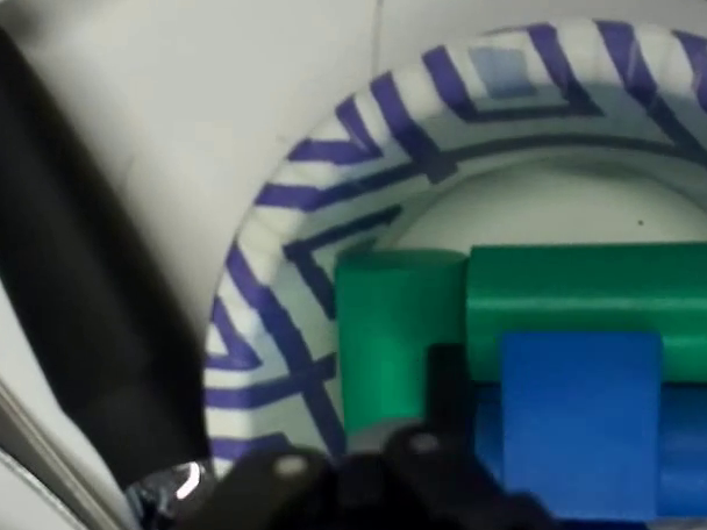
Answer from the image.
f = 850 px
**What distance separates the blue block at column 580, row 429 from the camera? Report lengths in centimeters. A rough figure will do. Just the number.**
15

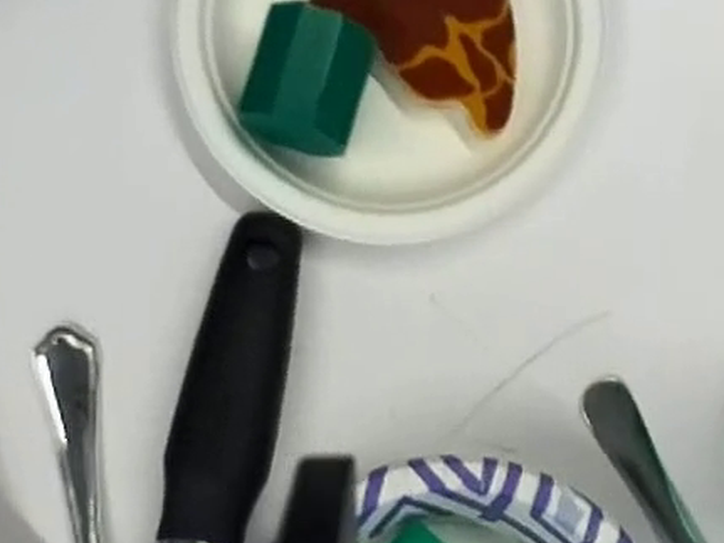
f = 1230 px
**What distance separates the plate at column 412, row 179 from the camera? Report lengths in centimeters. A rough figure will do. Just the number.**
44

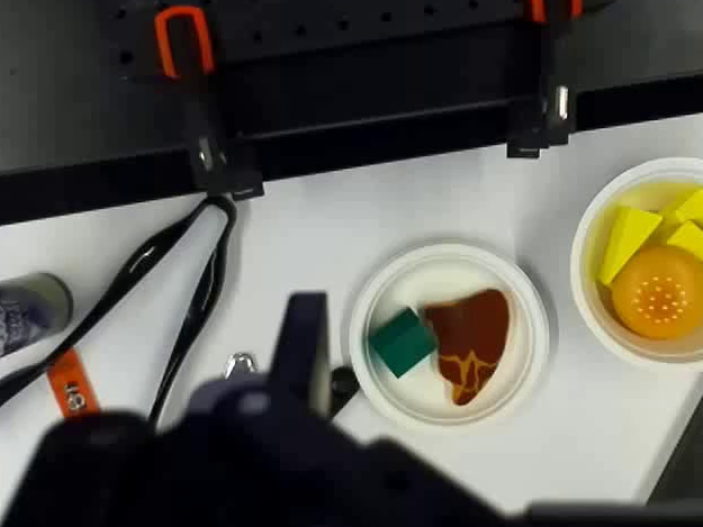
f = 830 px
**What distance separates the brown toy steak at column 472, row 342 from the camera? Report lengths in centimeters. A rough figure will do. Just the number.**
63

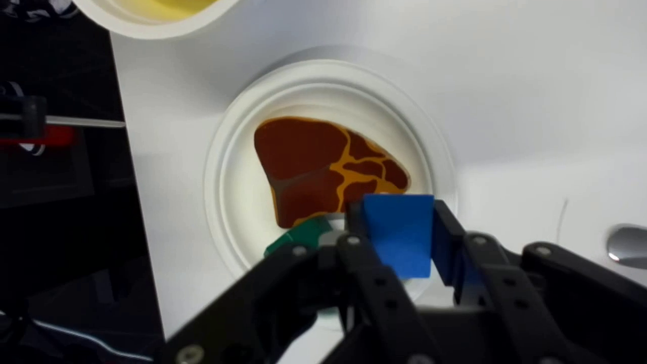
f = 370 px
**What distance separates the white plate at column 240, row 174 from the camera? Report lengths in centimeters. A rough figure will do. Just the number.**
23

